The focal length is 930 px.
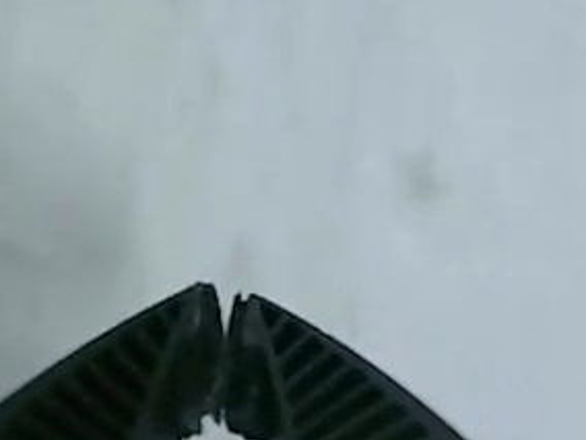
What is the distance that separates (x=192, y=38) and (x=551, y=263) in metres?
0.079

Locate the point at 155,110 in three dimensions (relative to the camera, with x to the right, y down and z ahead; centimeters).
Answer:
(-2.3, -1.8, 15.2)

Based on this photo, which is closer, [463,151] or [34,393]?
[34,393]

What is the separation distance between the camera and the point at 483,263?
0.172m

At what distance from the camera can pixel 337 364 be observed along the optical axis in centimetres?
11.3

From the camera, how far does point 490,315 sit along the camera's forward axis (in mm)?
173

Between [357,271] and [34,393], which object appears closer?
[34,393]

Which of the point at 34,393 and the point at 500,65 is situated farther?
the point at 500,65

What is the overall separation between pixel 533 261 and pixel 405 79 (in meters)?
0.042

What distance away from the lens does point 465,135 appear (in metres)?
0.171

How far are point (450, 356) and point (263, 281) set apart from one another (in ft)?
0.125

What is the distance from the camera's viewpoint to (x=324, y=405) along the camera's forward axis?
10.5 centimetres

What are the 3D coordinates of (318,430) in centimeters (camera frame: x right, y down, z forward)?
(0.3, 2.2, 10.1)

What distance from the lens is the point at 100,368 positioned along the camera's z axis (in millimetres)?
111

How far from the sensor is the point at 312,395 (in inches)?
4.22

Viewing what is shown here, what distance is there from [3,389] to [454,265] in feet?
0.264

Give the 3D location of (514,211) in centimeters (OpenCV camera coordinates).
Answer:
(4.1, -0.2, 17.4)

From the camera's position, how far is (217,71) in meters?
0.155

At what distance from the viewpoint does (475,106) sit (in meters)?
0.171

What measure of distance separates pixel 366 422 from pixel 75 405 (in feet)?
0.106
